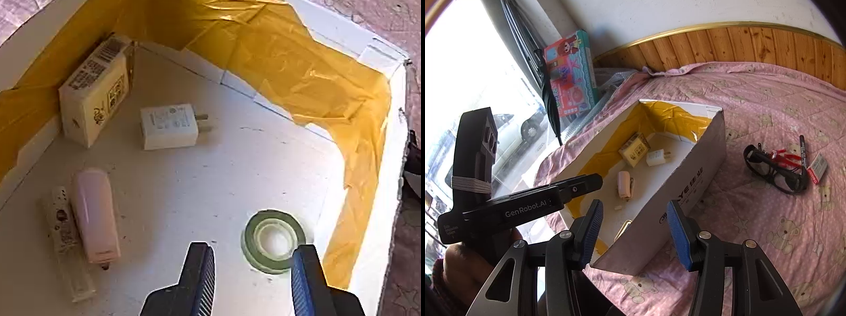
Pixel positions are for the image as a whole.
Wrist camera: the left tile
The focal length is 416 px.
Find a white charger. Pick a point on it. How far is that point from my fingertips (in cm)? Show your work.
Where the fingertips would meet: at (250, 256), depth ≈ 13.1 cm
White charger: at (168, 127), depth ≈ 31.2 cm
Ahead = object depth - fingertip depth = 31.2 - 13.1 = 18.1 cm
Right of the fingertips ≈ -6.2 cm
Down from the fingertips ≈ -5.0 cm
Straight-line distance = sqrt(ahead^2 + right^2 + down^2) = sqrt(18.1^2 + (-6.2)^2 + (-5.0)^2) = 19.8 cm
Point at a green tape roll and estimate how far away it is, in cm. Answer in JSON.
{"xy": [275, 220], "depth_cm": 31.0}
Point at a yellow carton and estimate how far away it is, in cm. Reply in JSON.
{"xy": [97, 95], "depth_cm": 27.8}
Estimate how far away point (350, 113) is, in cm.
35.1
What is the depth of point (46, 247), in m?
0.250
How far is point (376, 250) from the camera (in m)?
0.192
